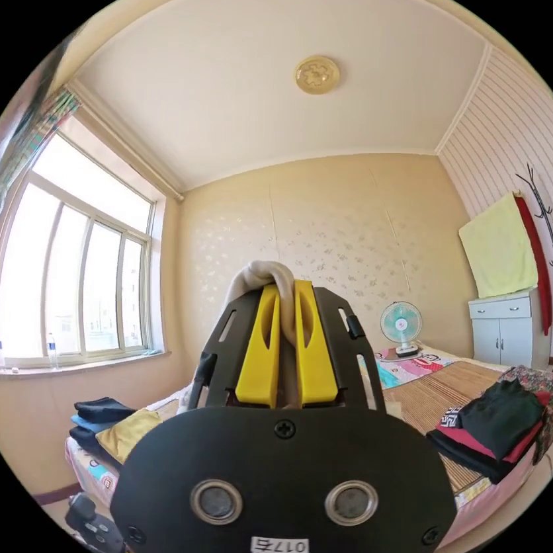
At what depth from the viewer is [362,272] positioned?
2.08m

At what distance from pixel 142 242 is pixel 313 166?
2.78m

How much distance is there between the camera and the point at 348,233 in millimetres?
2194

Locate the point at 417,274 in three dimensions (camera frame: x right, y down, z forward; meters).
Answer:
(1.755, -0.052, 1.909)

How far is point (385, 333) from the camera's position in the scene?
1664 mm

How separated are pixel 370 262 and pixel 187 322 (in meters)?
2.58

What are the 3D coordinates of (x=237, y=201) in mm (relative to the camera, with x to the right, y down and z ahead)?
(-582, -1127, 2623)

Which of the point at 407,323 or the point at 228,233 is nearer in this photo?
the point at 407,323

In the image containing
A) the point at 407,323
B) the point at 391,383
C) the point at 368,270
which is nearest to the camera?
the point at 391,383

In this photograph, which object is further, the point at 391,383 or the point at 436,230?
the point at 436,230

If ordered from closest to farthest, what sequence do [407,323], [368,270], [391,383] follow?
[391,383] < [407,323] < [368,270]

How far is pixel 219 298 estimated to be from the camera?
2373 millimetres

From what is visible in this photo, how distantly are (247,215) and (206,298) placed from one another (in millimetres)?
1301

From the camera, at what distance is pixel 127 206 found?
2.03 m

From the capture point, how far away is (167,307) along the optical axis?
230.4 cm

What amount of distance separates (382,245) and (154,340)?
127.41 inches

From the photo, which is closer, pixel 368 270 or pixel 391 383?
pixel 391 383

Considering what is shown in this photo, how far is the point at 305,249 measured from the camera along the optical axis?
2.27 meters

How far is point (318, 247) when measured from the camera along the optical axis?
2244 mm

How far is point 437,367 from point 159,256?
3.35 metres

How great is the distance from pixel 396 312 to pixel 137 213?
3.60m

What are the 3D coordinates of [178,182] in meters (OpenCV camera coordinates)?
(-1.696, -1.649, 2.740)

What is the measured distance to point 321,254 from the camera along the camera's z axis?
2.22m
